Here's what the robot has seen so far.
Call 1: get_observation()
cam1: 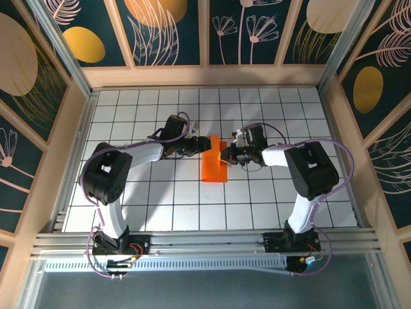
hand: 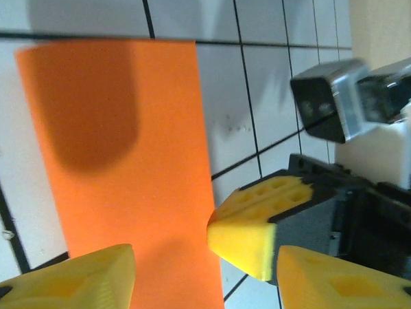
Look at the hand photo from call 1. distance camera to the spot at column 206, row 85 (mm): 205
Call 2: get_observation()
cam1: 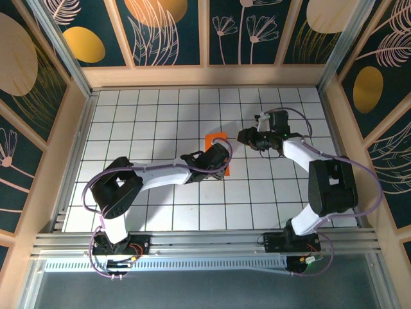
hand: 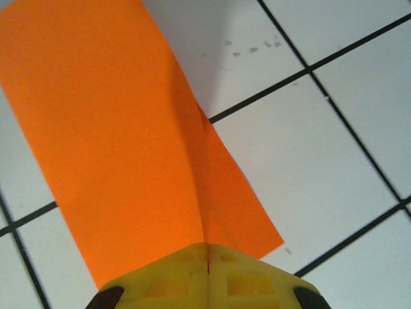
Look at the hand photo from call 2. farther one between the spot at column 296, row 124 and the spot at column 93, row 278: spot at column 296, row 124
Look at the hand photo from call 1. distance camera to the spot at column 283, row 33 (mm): 303
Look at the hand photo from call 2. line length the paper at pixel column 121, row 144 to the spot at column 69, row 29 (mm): 84
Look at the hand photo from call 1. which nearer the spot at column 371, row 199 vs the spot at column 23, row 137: spot at column 23, row 137
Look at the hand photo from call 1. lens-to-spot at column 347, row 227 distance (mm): 150
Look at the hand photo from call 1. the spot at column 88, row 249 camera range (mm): 129
